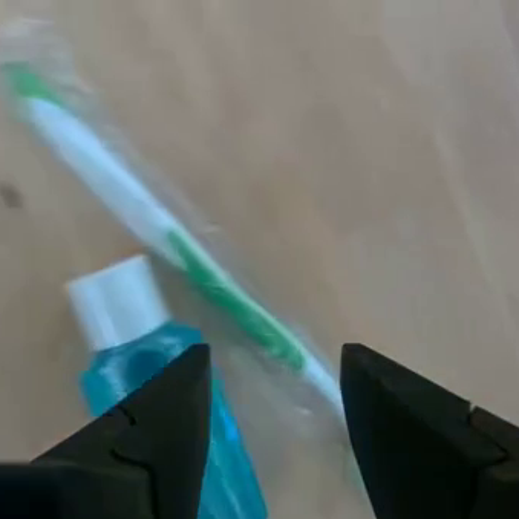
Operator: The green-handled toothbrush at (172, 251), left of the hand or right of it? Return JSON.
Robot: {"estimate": "left"}
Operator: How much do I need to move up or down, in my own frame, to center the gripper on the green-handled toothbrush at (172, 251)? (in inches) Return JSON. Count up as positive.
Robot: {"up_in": 0.5}
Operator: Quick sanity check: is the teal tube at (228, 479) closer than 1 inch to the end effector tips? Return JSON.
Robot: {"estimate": false}
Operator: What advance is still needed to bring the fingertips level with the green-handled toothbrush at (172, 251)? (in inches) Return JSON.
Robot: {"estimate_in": 1.8}
